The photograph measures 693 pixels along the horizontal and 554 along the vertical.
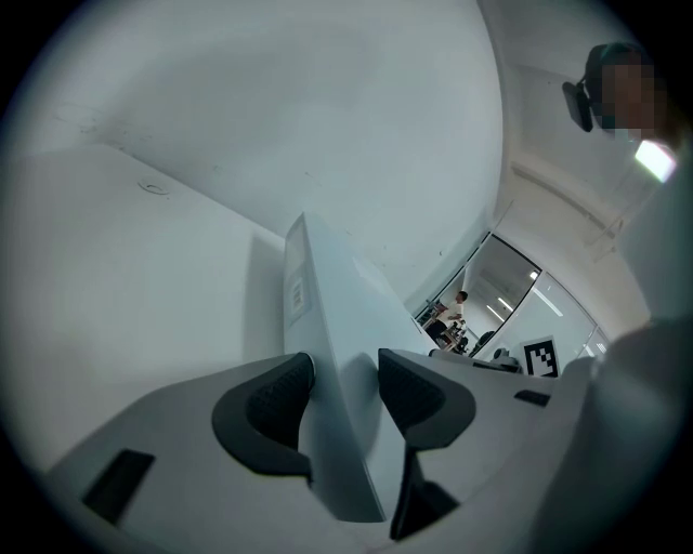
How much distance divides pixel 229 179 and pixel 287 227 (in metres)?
0.236

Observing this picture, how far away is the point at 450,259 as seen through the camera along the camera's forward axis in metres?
1.583

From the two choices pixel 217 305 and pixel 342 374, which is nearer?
pixel 342 374

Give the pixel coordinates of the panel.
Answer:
(324, 315)

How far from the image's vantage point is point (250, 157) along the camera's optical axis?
13.40 inches

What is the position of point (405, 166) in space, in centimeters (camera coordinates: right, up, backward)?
(24.9, 45.7, -58.9)

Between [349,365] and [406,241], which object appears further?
[406,241]

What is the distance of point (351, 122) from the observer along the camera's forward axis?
392 mm

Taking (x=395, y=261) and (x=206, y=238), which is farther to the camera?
(x=395, y=261)

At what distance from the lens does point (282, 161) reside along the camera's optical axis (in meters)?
0.389

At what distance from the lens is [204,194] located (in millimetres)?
335

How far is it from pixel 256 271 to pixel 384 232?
0.674 metres

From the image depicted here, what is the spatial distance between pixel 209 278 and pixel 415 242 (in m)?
1.066

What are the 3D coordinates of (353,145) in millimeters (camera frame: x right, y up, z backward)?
(24, 418, -446)

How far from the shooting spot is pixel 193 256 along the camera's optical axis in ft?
0.560

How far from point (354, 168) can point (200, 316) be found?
58.1 cm

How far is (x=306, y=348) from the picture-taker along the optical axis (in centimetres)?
10.5

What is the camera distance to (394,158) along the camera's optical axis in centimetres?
54.3
